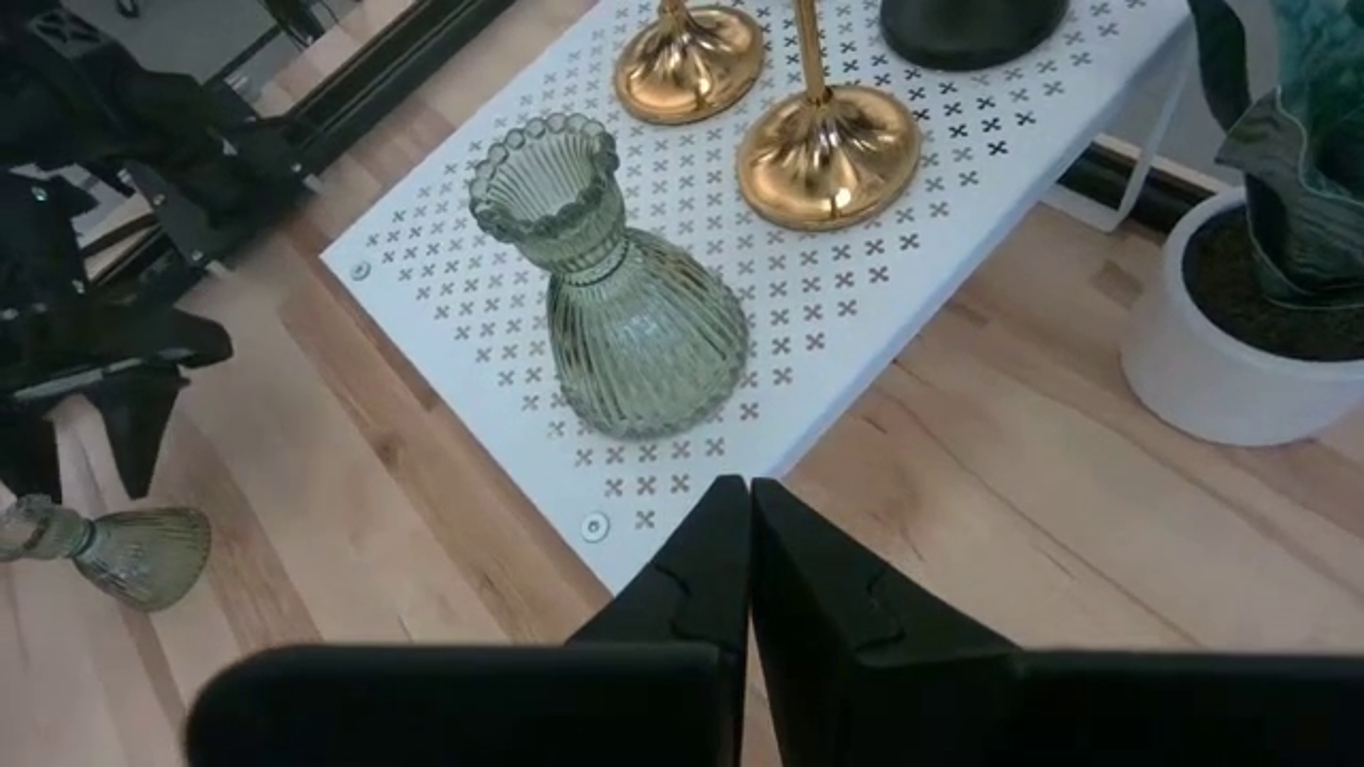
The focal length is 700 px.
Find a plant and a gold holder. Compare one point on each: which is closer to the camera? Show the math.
Plant: pixel (1294, 135), depth ≈ 16.9 cm
Gold holder: pixel (832, 145), depth ≈ 23.9 cm
Depths: 16.9 < 23.9
Closer: plant
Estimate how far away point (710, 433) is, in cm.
22.4
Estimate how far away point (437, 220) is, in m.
0.305
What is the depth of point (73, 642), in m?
0.459
